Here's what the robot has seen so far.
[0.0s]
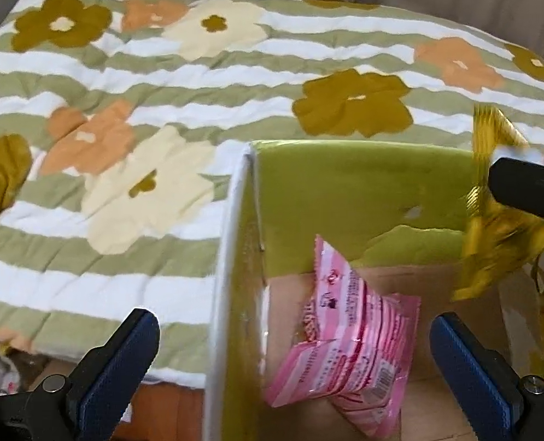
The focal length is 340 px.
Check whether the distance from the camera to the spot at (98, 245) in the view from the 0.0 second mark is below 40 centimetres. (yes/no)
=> No.
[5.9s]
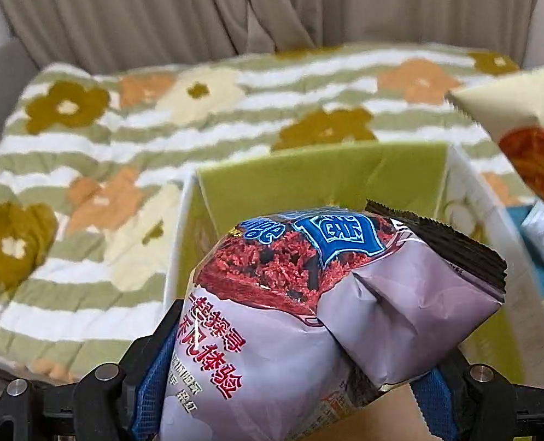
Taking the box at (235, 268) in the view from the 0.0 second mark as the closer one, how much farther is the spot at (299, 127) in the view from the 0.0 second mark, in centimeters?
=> 49 centimetres.
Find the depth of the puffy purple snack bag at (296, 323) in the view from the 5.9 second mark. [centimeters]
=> Estimated at 7 centimetres.
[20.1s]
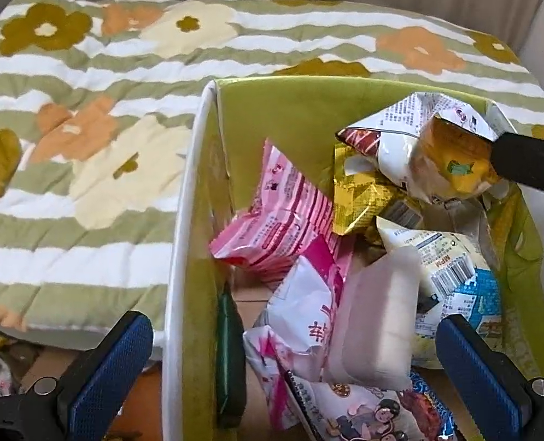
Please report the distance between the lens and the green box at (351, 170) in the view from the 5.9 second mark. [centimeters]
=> Roughly 31 centimetres.
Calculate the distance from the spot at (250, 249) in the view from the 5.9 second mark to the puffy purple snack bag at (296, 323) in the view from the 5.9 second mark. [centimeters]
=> Straight line: 3 centimetres.
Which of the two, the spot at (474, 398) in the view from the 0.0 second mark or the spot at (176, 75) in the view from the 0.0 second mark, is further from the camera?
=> The spot at (176, 75) in the view from the 0.0 second mark is farther.
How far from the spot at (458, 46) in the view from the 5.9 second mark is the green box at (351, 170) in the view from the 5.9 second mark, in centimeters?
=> Straight line: 129 centimetres.
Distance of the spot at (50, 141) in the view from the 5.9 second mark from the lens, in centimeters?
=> Looks like 82 centimetres.
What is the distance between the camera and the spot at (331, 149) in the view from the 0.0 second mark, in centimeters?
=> Its depth is about 19 centimetres.
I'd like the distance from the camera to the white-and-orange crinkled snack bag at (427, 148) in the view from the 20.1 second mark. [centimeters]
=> I'd say 20 centimetres.
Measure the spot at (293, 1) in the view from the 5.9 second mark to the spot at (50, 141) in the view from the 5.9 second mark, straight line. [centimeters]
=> That's roughly 94 centimetres.
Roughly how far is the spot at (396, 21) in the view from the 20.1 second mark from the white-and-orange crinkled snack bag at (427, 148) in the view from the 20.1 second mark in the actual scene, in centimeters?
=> Roughly 103 centimetres in a straight line.
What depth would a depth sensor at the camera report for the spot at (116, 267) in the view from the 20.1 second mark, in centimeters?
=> 47 centimetres or so.
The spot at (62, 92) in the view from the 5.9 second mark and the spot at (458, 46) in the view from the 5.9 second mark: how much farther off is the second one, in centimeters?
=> My estimate is 19 centimetres.
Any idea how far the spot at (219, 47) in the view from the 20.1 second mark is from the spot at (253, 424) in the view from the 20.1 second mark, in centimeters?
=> I get 90 centimetres.
